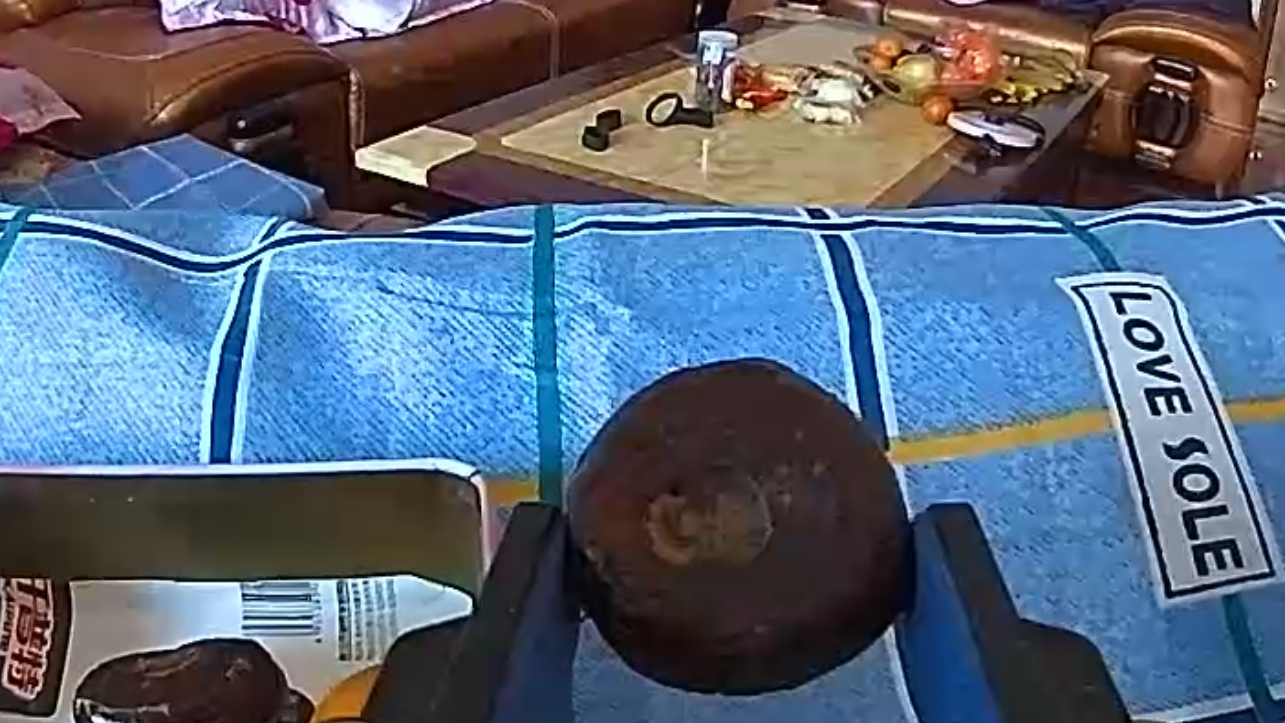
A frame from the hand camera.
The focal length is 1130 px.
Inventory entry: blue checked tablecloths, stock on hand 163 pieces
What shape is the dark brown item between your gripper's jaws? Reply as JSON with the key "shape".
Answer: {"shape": "round"}
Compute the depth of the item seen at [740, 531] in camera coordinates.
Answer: 4.3 inches from the camera.
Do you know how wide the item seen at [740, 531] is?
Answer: Approximately 1.3 inches.
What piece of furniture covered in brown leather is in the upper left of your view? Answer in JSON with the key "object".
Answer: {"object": "sofa"}
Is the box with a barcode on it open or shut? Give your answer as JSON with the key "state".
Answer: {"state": "open"}
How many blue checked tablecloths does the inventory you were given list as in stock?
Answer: 163 pieces
